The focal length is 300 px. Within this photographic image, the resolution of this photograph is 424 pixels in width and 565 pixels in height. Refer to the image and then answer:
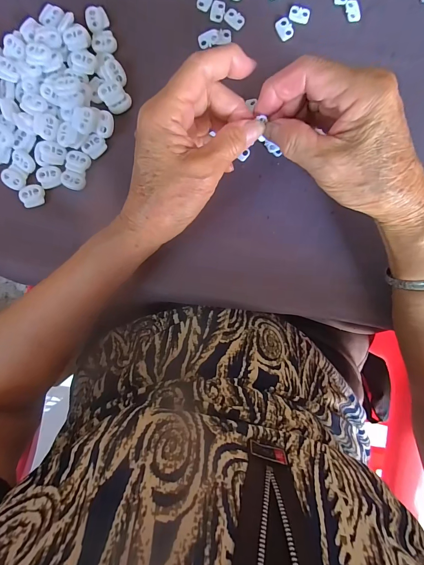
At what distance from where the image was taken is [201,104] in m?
0.21

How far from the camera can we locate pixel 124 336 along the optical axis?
31.3 centimetres

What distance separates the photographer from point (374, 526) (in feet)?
0.58

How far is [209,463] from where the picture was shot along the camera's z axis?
0.583 feet

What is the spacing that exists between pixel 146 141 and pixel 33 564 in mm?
230

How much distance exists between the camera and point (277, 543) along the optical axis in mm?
150

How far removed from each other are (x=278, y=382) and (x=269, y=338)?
1.70 inches

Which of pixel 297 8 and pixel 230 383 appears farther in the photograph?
pixel 297 8

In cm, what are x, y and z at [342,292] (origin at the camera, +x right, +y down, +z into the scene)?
(12.5, 0.9, 28.6)

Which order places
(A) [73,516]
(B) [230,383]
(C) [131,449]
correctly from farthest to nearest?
(B) [230,383] → (C) [131,449] → (A) [73,516]

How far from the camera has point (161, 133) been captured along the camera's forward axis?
189mm

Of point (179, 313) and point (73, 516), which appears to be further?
point (179, 313)

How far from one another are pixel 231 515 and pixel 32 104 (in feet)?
1.11

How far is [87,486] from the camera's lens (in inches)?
6.47

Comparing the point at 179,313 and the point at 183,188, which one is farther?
the point at 179,313

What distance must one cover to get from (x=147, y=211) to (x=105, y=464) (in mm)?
157

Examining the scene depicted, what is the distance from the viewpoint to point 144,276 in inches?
11.08

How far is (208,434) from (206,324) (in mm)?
116

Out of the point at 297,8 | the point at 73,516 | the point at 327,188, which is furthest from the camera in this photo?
the point at 297,8

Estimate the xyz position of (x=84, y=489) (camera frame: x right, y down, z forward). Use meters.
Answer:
(-0.070, 0.114, 0.163)

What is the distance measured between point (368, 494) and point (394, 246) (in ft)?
0.57

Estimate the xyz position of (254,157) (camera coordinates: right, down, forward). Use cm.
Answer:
(4.0, -11.7, 27.9)

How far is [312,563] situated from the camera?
0.485 feet
